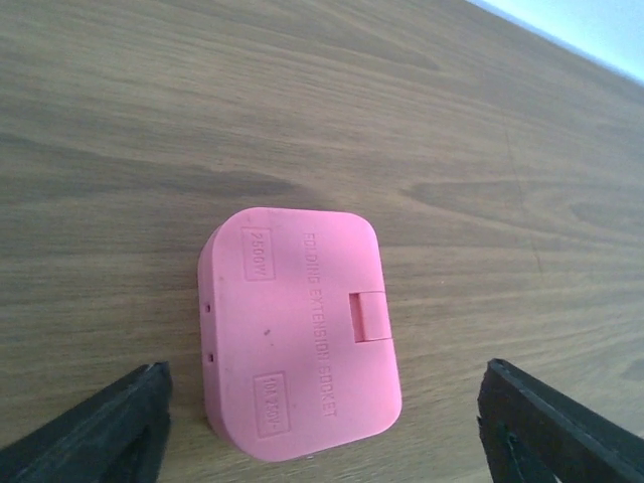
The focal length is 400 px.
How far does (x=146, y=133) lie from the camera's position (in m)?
0.115

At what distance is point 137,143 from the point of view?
0.372 feet

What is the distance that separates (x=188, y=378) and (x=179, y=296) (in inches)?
0.87

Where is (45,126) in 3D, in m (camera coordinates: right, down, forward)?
(-0.072, -0.031, 0.103)

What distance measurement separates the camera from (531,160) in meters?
0.217

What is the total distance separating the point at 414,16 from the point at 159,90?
14.1cm

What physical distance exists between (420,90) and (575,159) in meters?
0.127

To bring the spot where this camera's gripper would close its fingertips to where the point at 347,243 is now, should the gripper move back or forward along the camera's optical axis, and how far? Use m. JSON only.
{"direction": "forward", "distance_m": 0.025}

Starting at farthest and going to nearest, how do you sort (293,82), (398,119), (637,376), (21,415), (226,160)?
(637,376)
(398,119)
(293,82)
(226,160)
(21,415)

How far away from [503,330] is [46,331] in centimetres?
16.3

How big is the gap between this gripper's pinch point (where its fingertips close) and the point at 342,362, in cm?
1.4

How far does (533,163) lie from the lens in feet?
0.712

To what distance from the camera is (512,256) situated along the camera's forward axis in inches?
7.30

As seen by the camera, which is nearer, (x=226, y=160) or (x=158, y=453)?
(x=158, y=453)

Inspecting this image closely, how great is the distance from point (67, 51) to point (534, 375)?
20.9cm

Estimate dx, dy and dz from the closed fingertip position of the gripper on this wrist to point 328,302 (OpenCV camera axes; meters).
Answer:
(0.001, -0.018, 0.016)

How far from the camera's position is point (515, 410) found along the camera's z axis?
0.257 feet

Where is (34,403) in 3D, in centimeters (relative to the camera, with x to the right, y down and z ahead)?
(-6.4, 3.5, 8.7)

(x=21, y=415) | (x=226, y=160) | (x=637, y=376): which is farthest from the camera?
(x=637, y=376)

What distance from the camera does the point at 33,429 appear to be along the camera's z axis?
0.282ft

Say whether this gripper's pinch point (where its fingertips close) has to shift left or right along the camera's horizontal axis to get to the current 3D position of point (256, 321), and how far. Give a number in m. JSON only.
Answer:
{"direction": "left", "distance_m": 0.017}

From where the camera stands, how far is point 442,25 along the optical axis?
0.683 feet

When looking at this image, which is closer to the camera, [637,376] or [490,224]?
[490,224]

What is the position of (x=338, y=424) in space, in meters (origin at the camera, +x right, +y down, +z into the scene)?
(0.005, 0.047, 0.103)

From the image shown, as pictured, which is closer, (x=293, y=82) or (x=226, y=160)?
(x=226, y=160)

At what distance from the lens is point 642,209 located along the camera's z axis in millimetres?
271

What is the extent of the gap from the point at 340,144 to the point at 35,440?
0.125 meters
